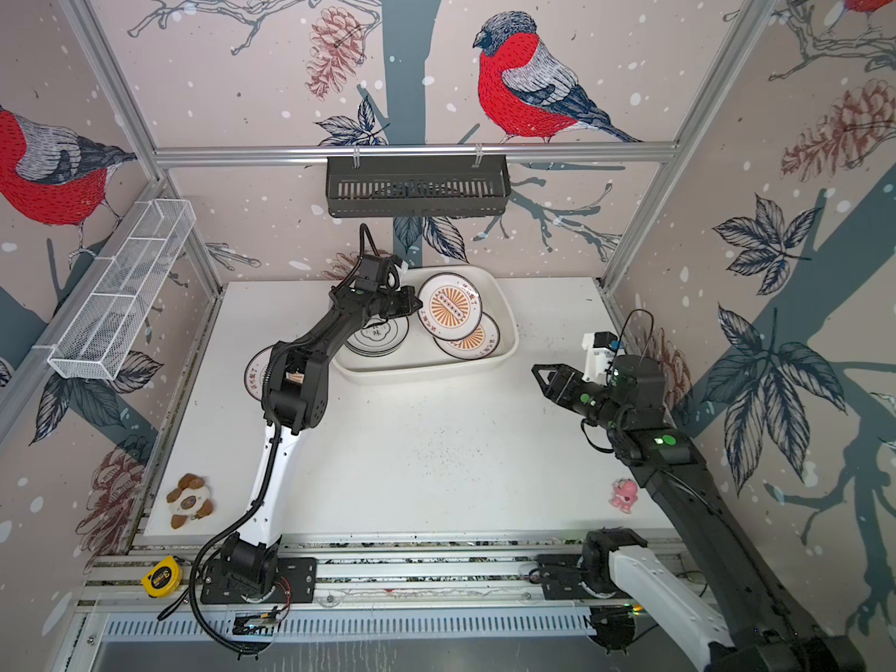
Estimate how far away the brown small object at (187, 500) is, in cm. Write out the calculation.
Real size ≈ 8.7 cm
Endpoints: (180, 480), (194, 520)
Size in pixels = √((194 - 180)² + (520 - 480)²) = 42 px
Focal length ≈ 410 px
Depth = focal length · real size / size in pixels = 410 · 8.7 / 42 = 84.9 cm
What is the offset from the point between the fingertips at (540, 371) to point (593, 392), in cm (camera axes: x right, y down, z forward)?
4.0, 1.9, -12.2
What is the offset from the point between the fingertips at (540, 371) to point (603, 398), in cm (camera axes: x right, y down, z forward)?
5.0, 2.5, -13.4
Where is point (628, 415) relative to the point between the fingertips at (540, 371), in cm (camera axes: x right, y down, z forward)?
4.8, 3.5, -20.8
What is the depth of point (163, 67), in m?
0.815
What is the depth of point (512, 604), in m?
0.727
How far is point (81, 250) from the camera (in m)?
0.767
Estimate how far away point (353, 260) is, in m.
1.225
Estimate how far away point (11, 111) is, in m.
0.624
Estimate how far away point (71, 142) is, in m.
0.742
